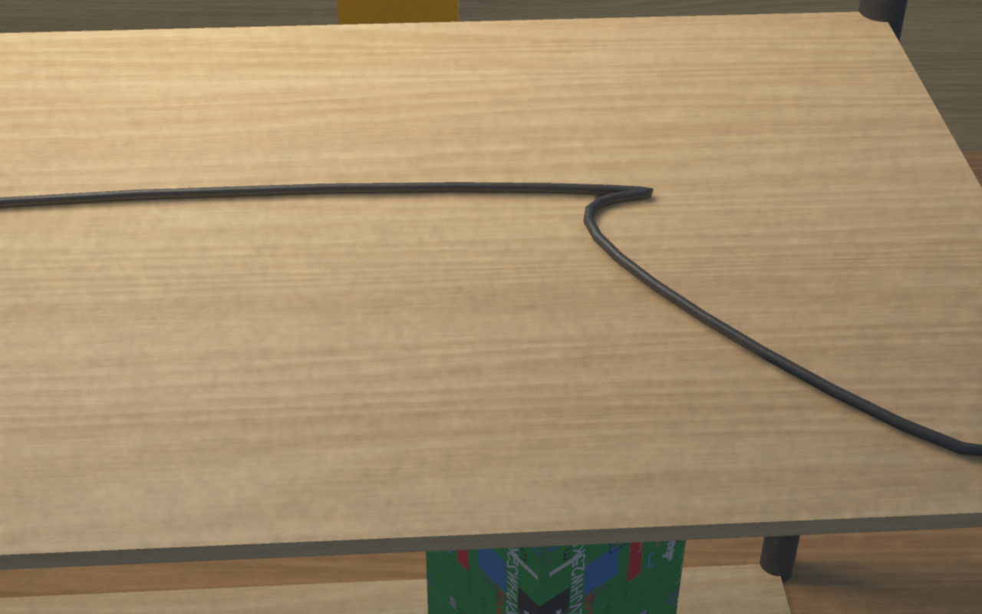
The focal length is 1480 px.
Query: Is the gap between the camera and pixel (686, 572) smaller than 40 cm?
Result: no
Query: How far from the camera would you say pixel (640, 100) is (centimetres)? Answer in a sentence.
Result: The distance between the camera and pixel (640, 100) comes out to 48 cm.
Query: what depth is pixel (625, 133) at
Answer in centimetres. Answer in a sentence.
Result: In camera coordinates, pixel (625, 133) has a depth of 47 cm.
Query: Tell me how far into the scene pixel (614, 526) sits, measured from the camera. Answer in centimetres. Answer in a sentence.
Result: The camera is separated from pixel (614, 526) by 34 cm.
